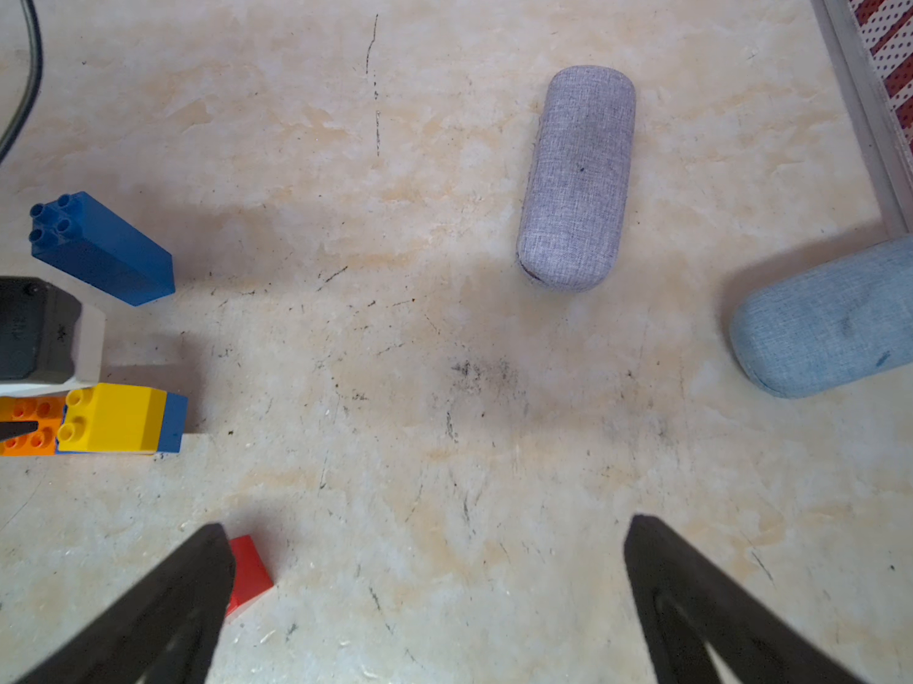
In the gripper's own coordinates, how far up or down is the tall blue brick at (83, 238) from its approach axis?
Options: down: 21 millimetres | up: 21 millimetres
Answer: up: 21 millimetres
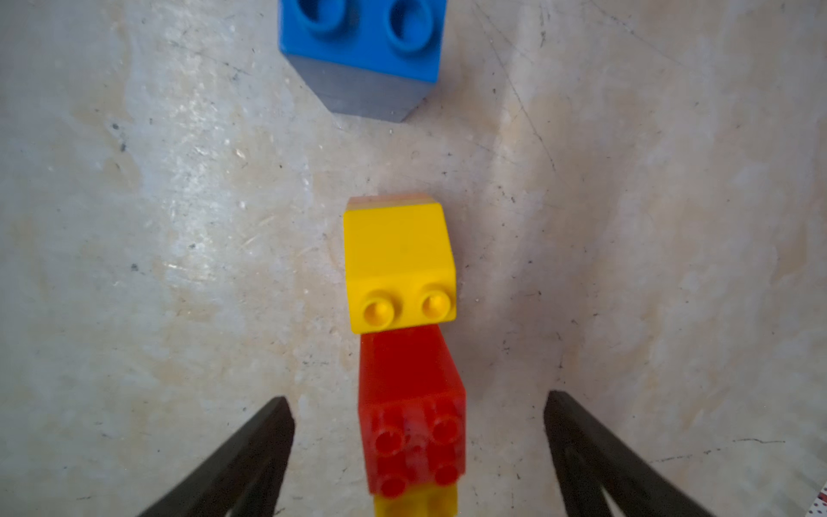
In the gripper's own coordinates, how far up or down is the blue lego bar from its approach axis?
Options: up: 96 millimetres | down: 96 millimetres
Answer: up: 96 millimetres
